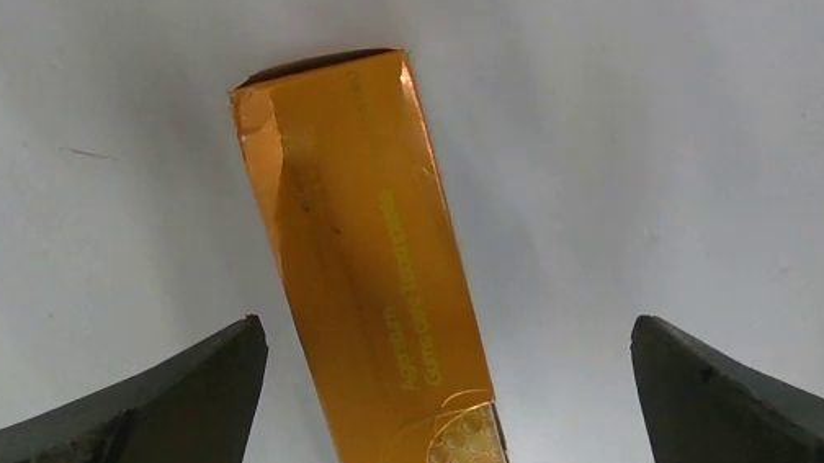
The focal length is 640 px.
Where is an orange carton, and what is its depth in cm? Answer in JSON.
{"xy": [337, 149], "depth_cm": 13.5}
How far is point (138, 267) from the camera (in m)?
0.187
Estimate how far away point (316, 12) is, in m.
0.173
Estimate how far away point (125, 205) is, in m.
0.182
